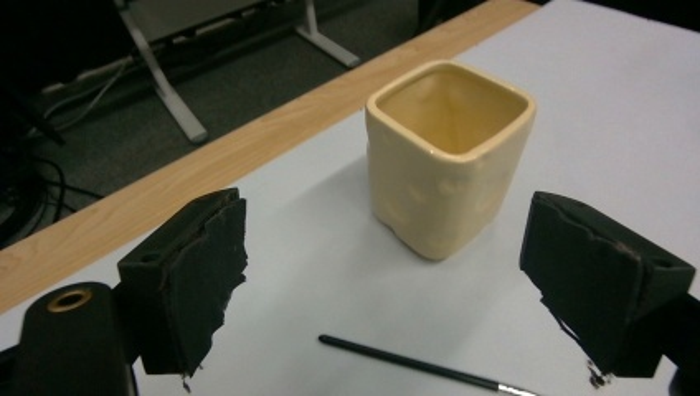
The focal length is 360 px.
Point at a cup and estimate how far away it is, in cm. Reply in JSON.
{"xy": [448, 117], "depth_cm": 27.4}
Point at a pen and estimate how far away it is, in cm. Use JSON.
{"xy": [382, 355], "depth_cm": 23.2}
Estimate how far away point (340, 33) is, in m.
1.820
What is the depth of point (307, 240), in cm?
29.6
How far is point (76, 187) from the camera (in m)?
1.276
